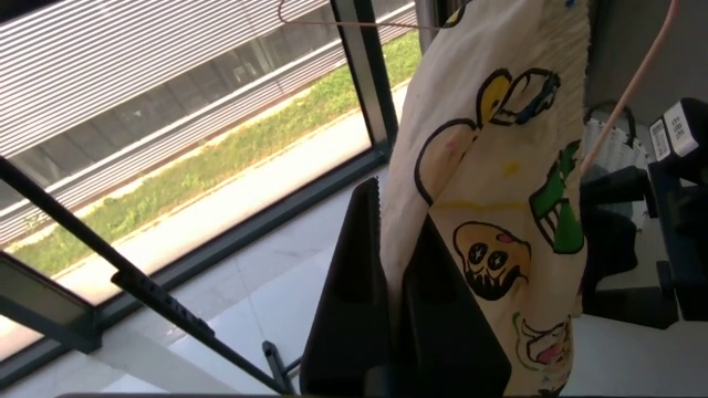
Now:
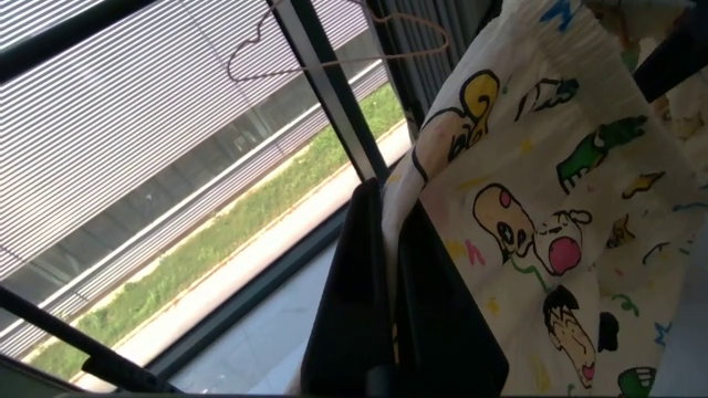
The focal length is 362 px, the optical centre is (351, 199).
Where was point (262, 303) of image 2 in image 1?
[255, 240]
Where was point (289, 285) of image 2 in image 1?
[282, 227]
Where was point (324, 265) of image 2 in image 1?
[319, 213]
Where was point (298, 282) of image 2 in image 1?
[291, 225]
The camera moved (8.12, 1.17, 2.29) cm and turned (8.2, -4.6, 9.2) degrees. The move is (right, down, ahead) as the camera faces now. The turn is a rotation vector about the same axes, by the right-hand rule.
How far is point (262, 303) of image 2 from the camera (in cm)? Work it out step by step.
Same point in image 1: (255, 240)
Lens distortion: small
With the camera's turn undone = (255, 240) rotated by (-8.2, 4.6, -9.2) degrees = (295, 305)
Parallax in x = 295 − 262 = 33 px
Pixels from centre = 295 − 351 = -56 px
Depth = (focal length × move right − pixels from centre × move ahead) / parallax = (362 × 8.12 − (-56) × 2.29) / 33 = (2939.44 − (-128.24)) / 33 = 3067.68 / 33 = 93.0 cm
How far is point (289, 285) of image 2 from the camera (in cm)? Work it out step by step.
Same point in image 1: (282, 227)
Lens distortion: small
With the camera's turn undone = (282, 227) rotated by (-8.2, 4.6, -9.2) degrees = (320, 288)
Parallax in x = 320 − 289 = 31 px
Pixels from centre = 320 − 351 = -31 px
Depth = (focal length × move right − pixels from centre × move ahead) / parallax = (362 × 8.12 − (-31) × 2.29) / 31 = (2939.44 − (-70.99)) / 31 = 3010.43 / 31 = 97.1 cm
